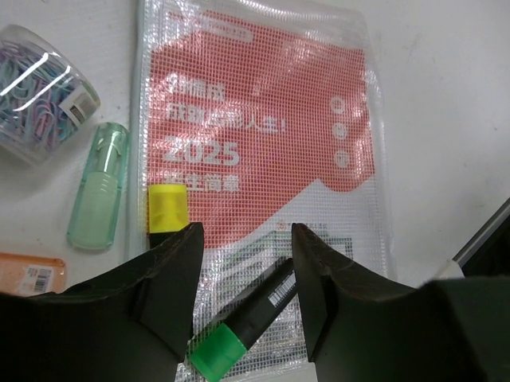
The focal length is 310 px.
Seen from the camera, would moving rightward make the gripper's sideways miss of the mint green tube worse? yes
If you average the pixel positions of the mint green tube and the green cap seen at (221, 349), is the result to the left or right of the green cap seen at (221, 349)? left
